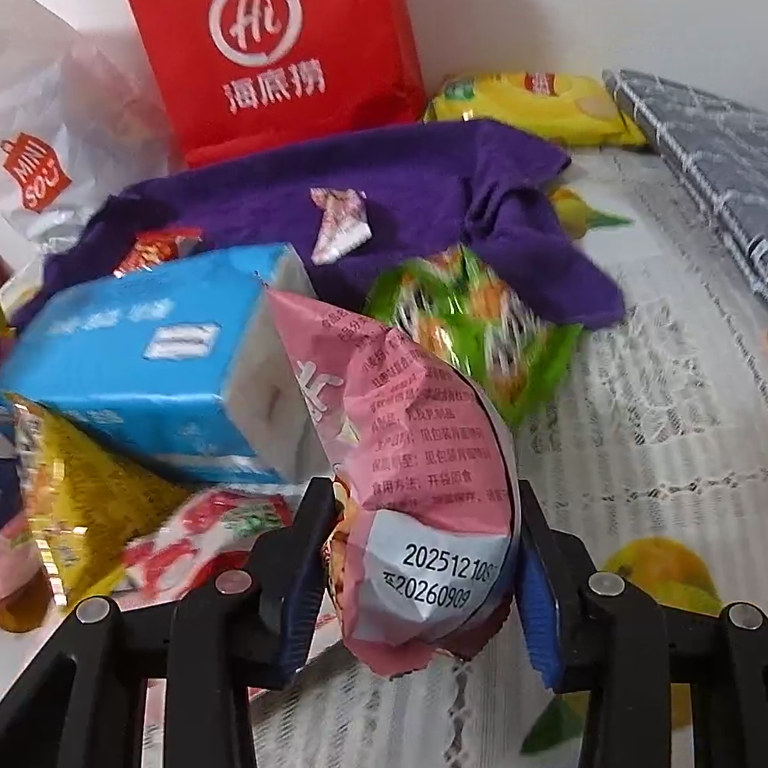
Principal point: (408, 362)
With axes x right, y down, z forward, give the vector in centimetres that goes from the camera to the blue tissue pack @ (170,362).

(-8.2, -0.3, 14.3)

